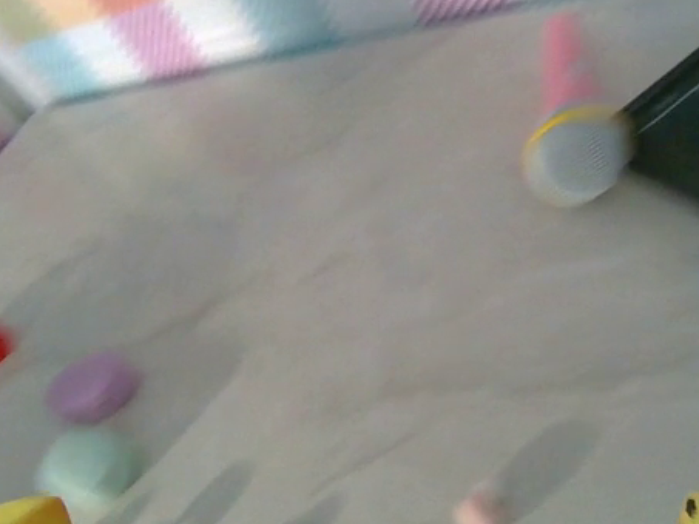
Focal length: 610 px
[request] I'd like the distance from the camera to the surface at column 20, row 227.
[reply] approximately 64.2 centimetres
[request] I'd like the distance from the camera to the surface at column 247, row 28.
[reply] approximately 63.7 centimetres
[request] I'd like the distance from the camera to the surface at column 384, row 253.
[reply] approximately 39.3 centimetres
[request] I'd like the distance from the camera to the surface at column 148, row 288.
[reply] approximately 47.9 centimetres
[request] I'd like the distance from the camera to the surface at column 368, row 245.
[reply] approximately 40.4 centimetres
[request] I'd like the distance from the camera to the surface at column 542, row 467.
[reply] approximately 26.7 centimetres
